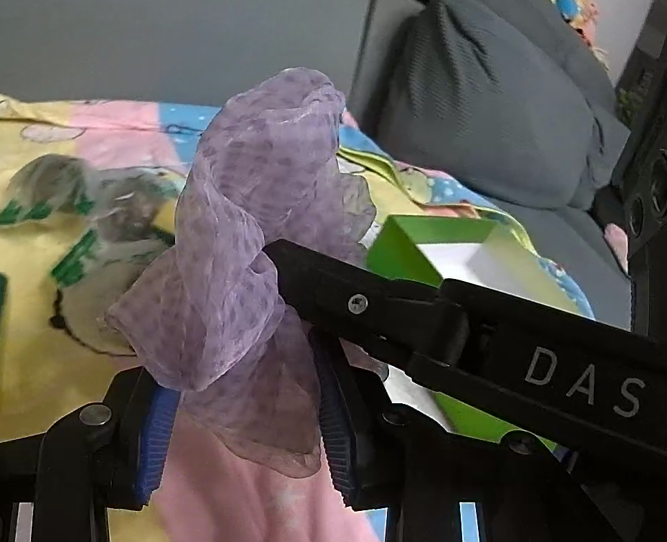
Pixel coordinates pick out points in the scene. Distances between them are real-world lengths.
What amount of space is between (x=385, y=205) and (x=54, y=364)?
438 millimetres

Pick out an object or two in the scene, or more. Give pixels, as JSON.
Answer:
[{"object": "purple dotted mesh cloth", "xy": [252, 250]}]

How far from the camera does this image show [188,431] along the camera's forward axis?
0.759 feet

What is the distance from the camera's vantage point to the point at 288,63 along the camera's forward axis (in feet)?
2.078

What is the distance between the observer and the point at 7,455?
0.193 feet

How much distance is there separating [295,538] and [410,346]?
0.608 feet

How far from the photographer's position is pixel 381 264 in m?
0.368

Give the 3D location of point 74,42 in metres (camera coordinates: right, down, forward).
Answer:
(-0.337, -0.306, 0.431)

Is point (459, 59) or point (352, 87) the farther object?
point (352, 87)

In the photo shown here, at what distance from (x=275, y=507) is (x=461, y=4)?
0.775 m

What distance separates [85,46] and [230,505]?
56.6cm

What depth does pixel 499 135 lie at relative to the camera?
715 millimetres

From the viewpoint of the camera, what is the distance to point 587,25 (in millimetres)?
1173

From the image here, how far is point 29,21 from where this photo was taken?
0.377m

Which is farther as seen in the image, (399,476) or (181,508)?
(181,508)

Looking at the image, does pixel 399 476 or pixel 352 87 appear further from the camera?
pixel 352 87

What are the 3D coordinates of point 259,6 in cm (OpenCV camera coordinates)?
(-9.9, -40.2, 55.3)

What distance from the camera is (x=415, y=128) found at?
2.290ft
